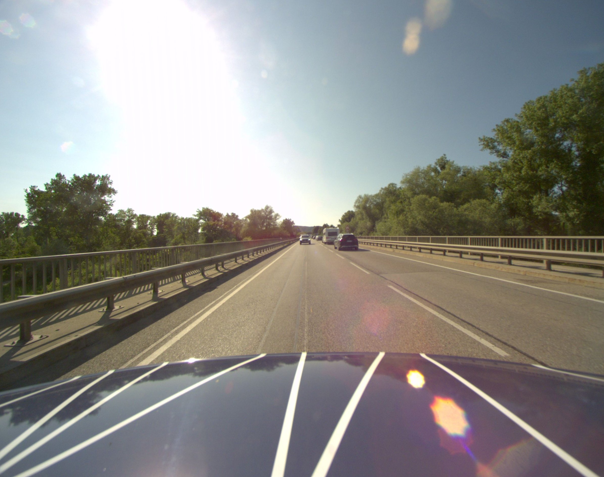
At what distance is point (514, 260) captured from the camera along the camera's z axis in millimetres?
7755

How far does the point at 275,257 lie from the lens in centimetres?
1824

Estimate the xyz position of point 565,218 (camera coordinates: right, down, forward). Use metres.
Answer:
(42.80, -3.25, 36.74)

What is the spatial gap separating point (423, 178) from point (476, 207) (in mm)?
18775

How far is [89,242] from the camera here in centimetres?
7477

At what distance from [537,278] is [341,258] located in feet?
33.6

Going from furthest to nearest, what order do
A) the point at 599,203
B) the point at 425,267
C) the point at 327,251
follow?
the point at 599,203 → the point at 327,251 → the point at 425,267

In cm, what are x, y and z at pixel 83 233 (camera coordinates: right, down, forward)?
(-6485, -145, 6966)

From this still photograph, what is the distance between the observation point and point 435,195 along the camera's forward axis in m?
39.1

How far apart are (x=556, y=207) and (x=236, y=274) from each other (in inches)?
2123

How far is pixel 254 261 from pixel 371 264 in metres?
6.93

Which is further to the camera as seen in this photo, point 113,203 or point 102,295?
point 113,203

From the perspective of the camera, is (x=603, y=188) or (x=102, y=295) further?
(x=603, y=188)

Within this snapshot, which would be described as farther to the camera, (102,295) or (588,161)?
(588,161)

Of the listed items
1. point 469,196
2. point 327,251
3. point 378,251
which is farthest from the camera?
point 469,196

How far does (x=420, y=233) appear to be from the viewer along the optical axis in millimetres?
23175

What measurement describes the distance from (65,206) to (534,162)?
123499 millimetres

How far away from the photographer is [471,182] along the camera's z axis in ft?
126

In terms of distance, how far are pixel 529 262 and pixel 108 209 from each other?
92.1 m

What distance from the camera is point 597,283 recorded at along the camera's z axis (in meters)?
6.02

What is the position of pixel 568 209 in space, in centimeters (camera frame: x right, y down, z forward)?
(4341, -467, 3679)

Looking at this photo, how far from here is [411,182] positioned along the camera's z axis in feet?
125

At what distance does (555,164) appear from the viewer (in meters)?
38.4
